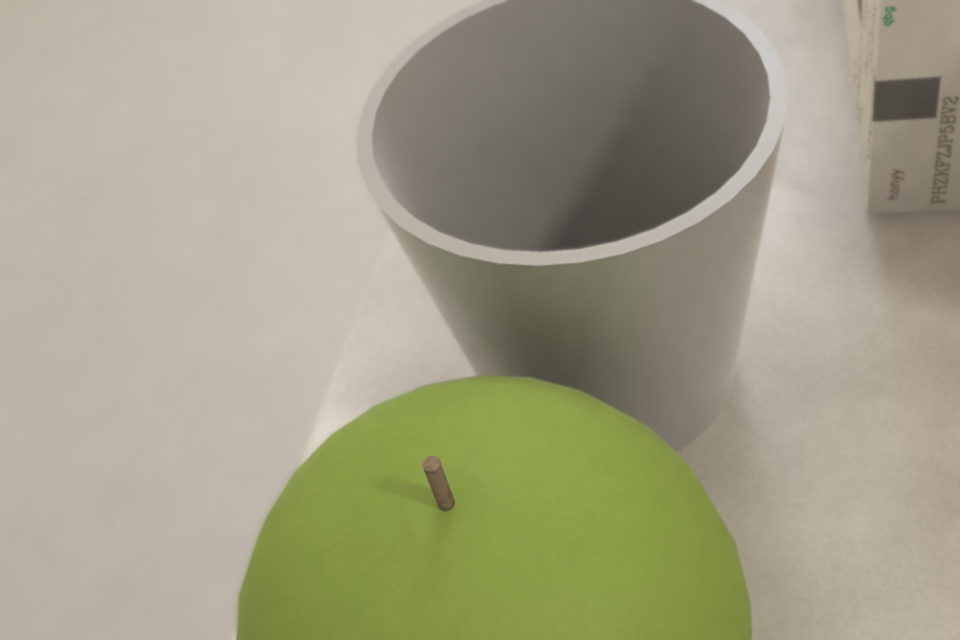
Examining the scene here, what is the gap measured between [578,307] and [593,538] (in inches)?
1.97

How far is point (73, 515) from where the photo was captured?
1.313 m

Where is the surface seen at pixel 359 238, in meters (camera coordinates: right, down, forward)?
(-0.144, -0.097, 1.503)

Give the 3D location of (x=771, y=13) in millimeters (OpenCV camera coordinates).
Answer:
(82, -86, 355)

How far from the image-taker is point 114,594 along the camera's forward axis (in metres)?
1.241

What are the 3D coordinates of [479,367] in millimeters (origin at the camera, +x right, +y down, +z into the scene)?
(0, 9, 250)

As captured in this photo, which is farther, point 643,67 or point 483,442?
point 643,67

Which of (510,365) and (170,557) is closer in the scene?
(510,365)

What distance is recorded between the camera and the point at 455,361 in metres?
0.294

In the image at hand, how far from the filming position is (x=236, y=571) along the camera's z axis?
123.2 centimetres

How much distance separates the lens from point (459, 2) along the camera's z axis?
1775 millimetres

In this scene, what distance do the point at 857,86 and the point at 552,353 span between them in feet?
0.441

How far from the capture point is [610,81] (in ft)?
0.859

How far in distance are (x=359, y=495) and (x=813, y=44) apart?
21.7 centimetres

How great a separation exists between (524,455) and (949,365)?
12.7 cm

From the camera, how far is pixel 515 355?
23.2 cm

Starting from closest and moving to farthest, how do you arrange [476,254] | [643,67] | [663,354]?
[476,254] → [663,354] → [643,67]

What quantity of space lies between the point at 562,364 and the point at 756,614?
6.2cm

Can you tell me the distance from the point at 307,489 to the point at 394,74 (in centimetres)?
8.9

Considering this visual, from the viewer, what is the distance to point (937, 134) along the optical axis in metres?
0.278

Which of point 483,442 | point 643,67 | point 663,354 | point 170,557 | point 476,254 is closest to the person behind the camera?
point 483,442

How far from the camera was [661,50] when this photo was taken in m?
0.252

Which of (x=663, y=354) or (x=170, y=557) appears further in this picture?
(x=170, y=557)
